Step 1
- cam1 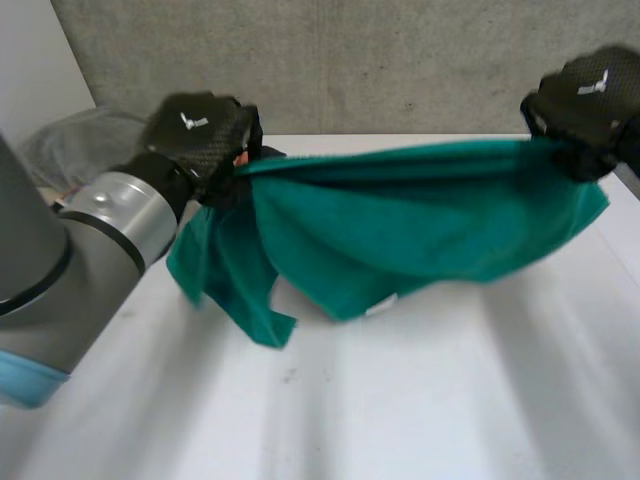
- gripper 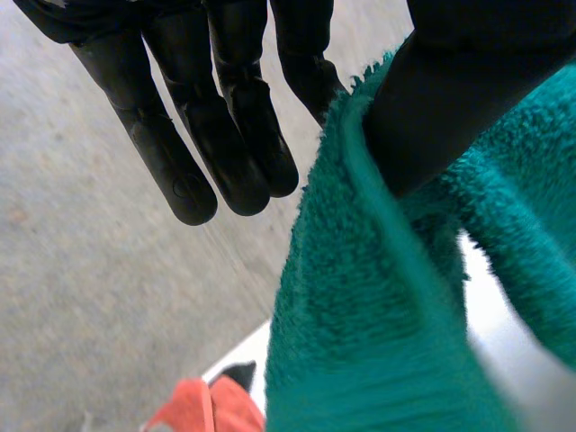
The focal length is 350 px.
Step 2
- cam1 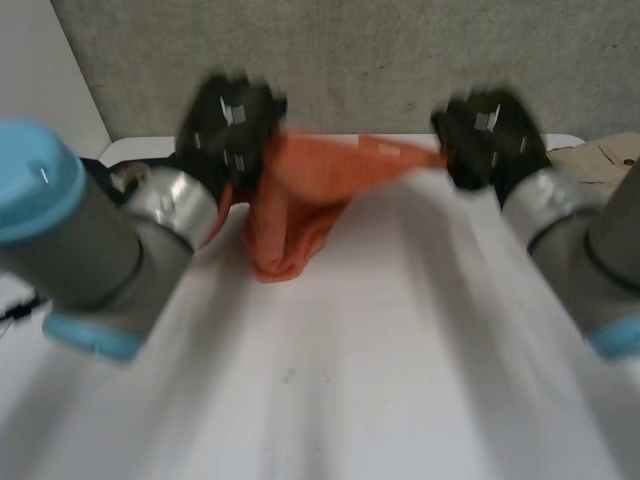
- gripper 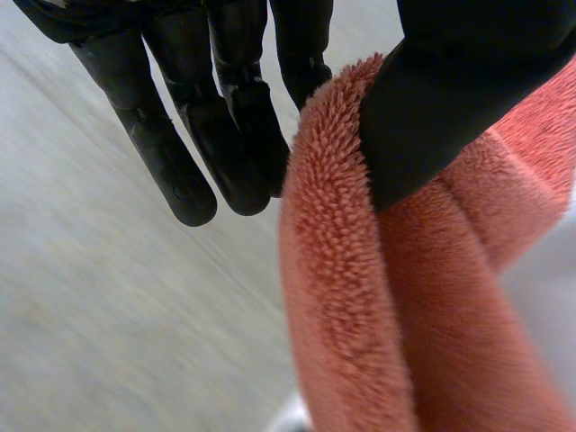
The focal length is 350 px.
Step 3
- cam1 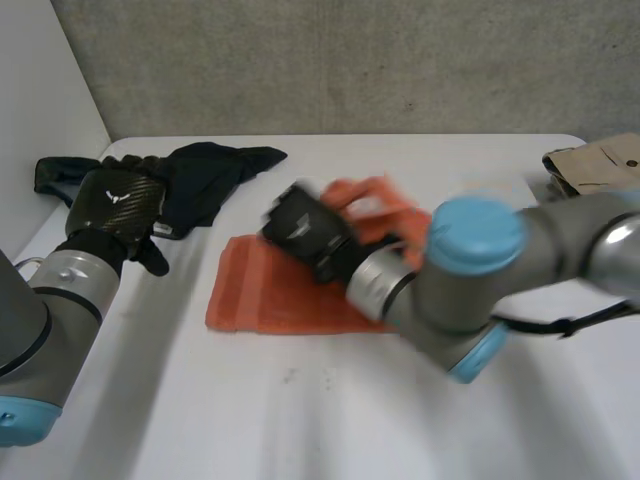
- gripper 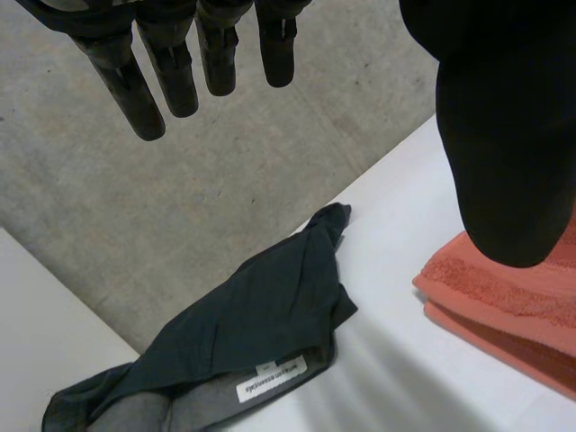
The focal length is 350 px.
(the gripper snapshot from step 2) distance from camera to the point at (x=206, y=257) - 24.6 in
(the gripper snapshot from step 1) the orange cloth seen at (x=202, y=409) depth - 15.6 in
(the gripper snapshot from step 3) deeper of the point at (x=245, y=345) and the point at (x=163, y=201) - the point at (x=163, y=201)
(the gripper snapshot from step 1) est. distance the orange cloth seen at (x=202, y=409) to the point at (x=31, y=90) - 22.1 in
